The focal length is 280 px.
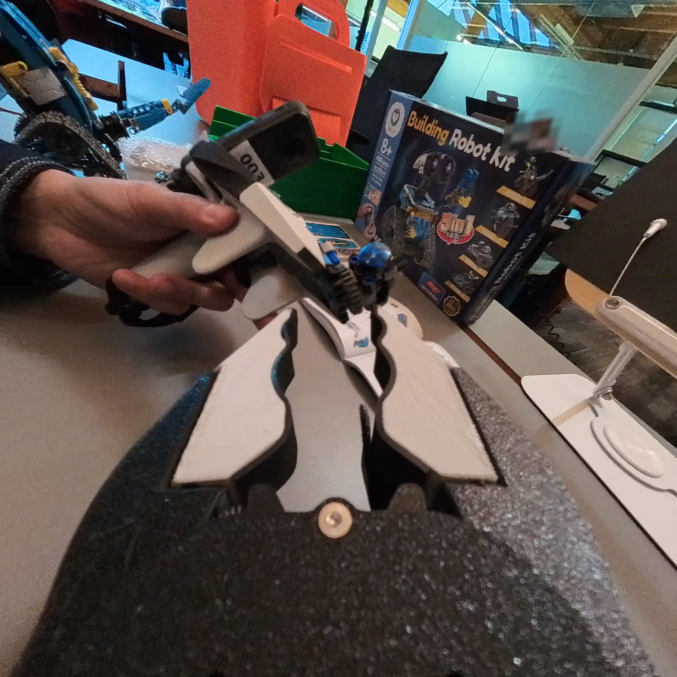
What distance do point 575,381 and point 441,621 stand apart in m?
0.50

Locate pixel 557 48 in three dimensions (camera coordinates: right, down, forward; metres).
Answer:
(2.459, -3.249, 3.182)

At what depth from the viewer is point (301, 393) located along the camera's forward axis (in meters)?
0.25

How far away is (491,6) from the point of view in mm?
3667

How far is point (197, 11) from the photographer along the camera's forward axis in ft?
2.12

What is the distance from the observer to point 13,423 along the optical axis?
166 millimetres

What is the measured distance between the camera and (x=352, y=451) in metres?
0.22

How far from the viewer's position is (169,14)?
1.85 meters

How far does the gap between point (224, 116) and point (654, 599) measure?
2.813 ft

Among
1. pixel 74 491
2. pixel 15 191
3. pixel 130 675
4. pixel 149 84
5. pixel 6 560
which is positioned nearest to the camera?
pixel 130 675

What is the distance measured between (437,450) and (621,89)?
4.47 meters

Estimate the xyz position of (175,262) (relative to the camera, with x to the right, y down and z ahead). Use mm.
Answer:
(-112, -52, 196)

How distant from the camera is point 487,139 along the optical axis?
1.116 ft

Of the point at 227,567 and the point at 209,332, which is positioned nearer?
the point at 227,567

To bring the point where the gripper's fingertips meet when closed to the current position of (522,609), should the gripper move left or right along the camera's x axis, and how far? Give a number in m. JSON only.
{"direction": "right", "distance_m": 0.028}

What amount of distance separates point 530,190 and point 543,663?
0.39 metres

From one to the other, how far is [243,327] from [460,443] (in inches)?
9.87

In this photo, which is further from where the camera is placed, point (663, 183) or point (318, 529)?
point (663, 183)

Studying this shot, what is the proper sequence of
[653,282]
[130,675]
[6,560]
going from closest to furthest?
[130,675] → [6,560] → [653,282]

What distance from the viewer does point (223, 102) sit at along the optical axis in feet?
2.15

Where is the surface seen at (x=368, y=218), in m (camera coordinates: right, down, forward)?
(0.059, -0.236, 0.559)

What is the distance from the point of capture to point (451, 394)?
0.274 feet

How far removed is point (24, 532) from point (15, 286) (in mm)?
203

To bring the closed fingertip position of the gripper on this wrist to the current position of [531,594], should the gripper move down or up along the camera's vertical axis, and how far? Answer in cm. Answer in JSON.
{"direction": "down", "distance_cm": 5.4}

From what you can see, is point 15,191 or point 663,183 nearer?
point 15,191

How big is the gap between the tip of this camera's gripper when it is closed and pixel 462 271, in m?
0.32

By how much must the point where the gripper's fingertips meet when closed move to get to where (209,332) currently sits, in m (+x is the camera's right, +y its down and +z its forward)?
(-0.120, 0.009, 0.114)
